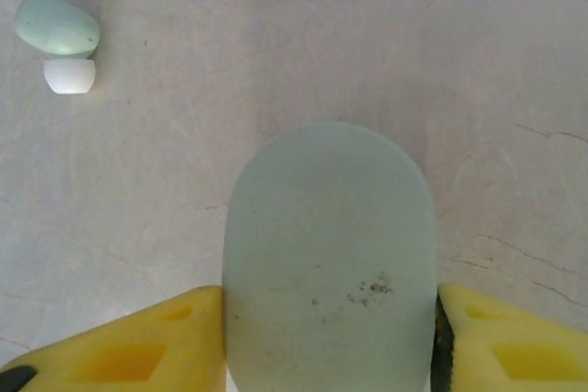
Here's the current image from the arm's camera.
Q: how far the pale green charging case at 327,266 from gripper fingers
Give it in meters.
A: 0.013
